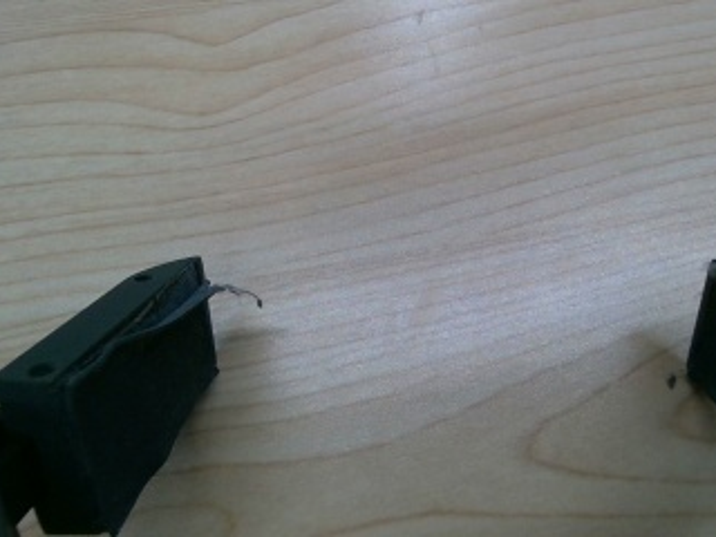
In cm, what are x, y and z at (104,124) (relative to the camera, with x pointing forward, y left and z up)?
(12.9, 6.4, 3.7)

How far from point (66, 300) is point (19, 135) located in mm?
50

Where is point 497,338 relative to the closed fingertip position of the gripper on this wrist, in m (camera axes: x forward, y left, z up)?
(-0.012, -0.009, -0.012)

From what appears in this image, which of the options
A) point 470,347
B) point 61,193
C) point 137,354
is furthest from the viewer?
point 61,193

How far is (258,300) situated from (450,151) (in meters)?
0.057

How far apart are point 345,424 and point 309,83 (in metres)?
0.086

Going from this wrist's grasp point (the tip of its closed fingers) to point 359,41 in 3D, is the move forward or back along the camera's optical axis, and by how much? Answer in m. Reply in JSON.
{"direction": "forward", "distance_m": 0.023}

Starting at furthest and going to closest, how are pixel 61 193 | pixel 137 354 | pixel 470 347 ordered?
pixel 61 193
pixel 470 347
pixel 137 354

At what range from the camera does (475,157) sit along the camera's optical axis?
0.378ft

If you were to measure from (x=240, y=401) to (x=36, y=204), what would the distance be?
7.1 cm

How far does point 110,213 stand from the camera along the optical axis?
0.118 m

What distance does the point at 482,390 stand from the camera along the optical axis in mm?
94

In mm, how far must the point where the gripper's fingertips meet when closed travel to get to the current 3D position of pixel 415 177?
25

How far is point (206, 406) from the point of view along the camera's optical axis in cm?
9.9

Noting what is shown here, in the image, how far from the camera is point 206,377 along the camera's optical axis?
0.093 meters

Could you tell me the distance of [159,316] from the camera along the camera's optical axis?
76 mm

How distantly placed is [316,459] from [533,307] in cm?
5.3

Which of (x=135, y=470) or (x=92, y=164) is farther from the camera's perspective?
(x=92, y=164)

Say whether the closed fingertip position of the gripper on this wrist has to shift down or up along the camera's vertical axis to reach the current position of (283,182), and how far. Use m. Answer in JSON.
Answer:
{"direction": "up", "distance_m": 0.022}

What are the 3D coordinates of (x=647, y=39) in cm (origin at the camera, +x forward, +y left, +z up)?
(12.5, -7.9, 6.3)

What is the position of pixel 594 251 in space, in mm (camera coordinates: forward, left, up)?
(103, -52, 4)

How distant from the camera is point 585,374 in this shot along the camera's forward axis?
3.68 inches

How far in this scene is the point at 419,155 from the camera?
117 mm

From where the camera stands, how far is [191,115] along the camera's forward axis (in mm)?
127

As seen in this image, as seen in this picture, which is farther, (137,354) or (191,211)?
(191,211)

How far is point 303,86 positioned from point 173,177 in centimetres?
4.0
